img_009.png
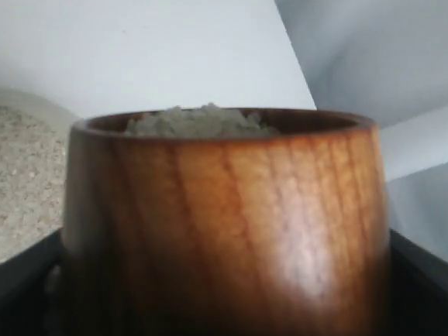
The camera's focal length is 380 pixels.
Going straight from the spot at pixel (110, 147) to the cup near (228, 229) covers 1.0 in.
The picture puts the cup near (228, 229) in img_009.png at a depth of 2.5 in.
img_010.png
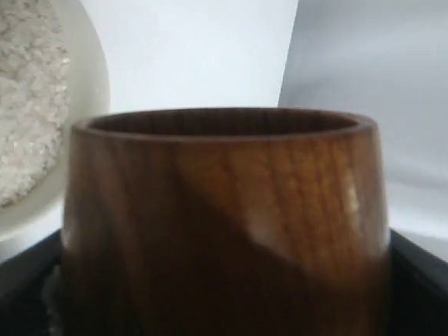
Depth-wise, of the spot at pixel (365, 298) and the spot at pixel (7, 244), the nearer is the spot at pixel (365, 298).
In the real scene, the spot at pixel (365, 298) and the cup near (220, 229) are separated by 1.3 in, point to point.
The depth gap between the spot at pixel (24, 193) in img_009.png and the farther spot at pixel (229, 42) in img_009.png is 9.4 in.
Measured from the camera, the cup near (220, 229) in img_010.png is 2.5 in away.
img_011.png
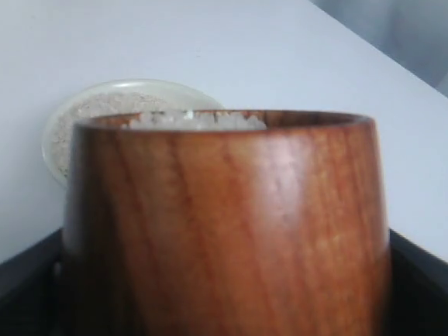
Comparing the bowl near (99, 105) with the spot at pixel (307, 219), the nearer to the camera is the spot at pixel (307, 219).
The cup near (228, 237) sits 2.6 in from the camera.
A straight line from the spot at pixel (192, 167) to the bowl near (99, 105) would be 8.6 in long.
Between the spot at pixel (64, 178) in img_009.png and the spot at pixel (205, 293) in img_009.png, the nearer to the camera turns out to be the spot at pixel (205, 293) in img_009.png.
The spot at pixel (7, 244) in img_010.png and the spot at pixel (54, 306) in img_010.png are 5.9 in apart.
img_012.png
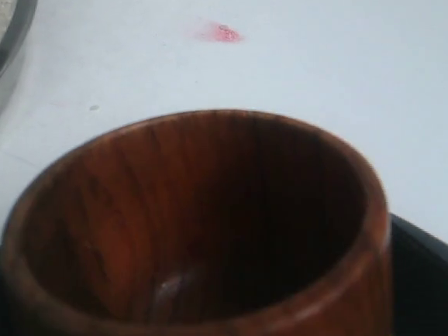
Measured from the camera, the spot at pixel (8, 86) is 6.4 in away.
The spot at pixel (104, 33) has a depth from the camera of 8.2 in.
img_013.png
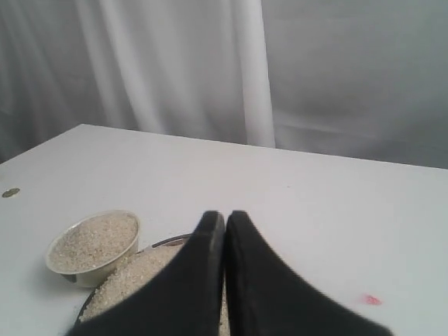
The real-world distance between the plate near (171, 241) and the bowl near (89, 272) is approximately 4.2 in.
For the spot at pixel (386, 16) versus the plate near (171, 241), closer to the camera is the plate near (171, 241).
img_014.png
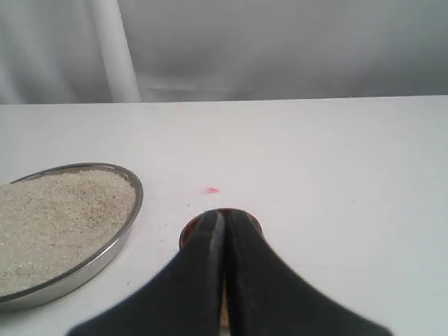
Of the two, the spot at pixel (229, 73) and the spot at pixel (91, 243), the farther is the spot at pixel (229, 73).
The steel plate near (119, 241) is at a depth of 15.6 in.
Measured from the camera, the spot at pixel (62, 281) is 13.7 in away.
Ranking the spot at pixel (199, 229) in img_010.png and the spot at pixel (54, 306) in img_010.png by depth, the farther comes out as the spot at pixel (54, 306) in img_010.png.
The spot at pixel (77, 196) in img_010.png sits 3.0 in from the camera.
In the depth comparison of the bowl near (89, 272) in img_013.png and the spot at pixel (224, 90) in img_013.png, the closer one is the bowl near (89, 272) in img_013.png.
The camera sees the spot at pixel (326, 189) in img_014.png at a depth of 18.3 in.
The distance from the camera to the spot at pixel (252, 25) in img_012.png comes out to 8.3 in.
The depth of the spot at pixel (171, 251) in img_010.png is 2.6 in.
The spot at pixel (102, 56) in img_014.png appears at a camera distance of 33.1 in.
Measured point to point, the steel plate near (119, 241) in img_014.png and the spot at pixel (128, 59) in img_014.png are 22.1 in apart.
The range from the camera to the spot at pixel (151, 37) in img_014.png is 33.6 in.
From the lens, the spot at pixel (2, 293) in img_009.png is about 2.9 in away.
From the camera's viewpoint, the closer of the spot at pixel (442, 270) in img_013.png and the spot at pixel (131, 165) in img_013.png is the spot at pixel (442, 270) in img_013.png.
